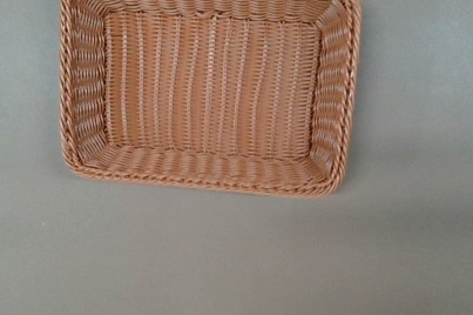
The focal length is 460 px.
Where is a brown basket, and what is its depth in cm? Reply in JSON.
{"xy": [205, 80], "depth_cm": 58.6}
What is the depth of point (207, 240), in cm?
62.9
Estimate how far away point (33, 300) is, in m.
0.656
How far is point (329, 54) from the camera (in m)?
0.557
